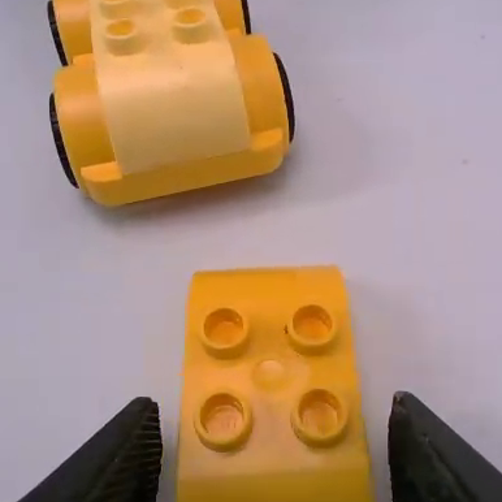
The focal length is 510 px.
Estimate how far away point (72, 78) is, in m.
0.123
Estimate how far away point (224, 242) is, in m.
0.135
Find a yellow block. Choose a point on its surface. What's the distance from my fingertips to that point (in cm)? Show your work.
Where the fingertips would meet: at (273, 423), depth ≈ 9.5 cm
Yellow block: at (272, 437), depth ≈ 8.5 cm
Forward = object depth - fingertip depth = 8.5 - 9.5 = -1.0 cm
Right of the fingertips ≈ 0.0 cm
Down from the fingertips ≈ -0.1 cm
Total distance = √(forward² + right² + down²) = √((-1.0)² + 0.0² + (-0.1)²) = 1.0 cm
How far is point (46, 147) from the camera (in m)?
0.158
